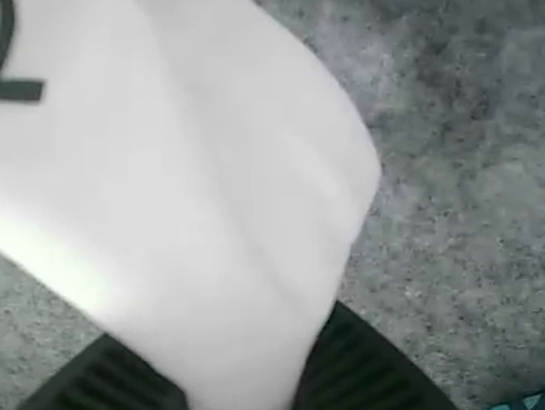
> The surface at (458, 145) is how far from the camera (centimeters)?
16.5 cm.
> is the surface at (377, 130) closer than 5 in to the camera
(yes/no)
no
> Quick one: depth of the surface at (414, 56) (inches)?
The depth is 6.0 in.
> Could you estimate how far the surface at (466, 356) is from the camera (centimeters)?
About 20.8 cm.
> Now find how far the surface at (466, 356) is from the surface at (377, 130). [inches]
Approximately 3.3 in.
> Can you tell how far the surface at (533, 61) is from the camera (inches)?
About 5.9 in.
